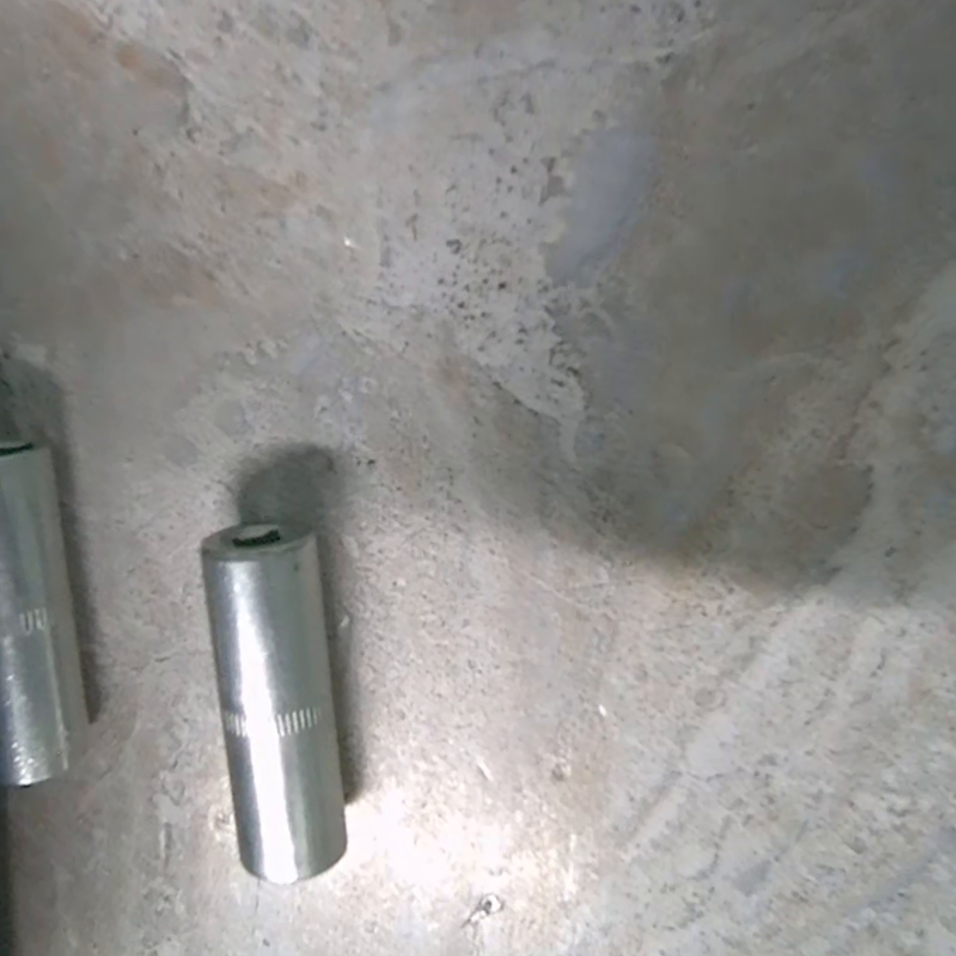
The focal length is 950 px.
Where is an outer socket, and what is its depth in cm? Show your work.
Position in the image: (265, 584)
Edges: (221, 708), (332, 694)
Size in the image = √((332 - 221)² + (708 - 694)²) = 112 px
True size ≈ 1.6 cm
Distance = focal length · true size / size in the image = 950 · 1.6 / 112 = 13.6 cm
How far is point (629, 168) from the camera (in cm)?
12.3
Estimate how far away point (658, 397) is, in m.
0.128
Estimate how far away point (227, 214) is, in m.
0.133
